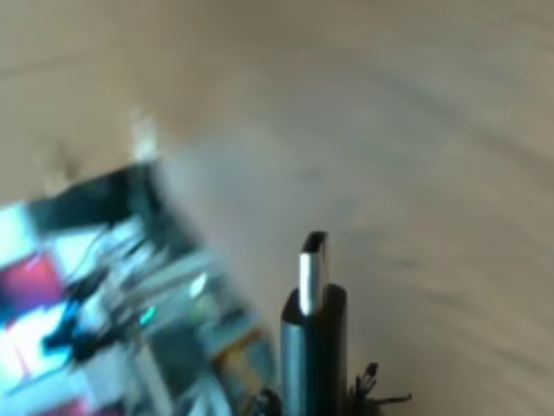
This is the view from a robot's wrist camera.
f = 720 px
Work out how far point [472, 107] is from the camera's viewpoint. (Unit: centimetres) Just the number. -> 23.0
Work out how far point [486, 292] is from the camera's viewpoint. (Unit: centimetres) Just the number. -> 26.8
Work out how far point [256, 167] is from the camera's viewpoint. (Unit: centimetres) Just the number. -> 46.4
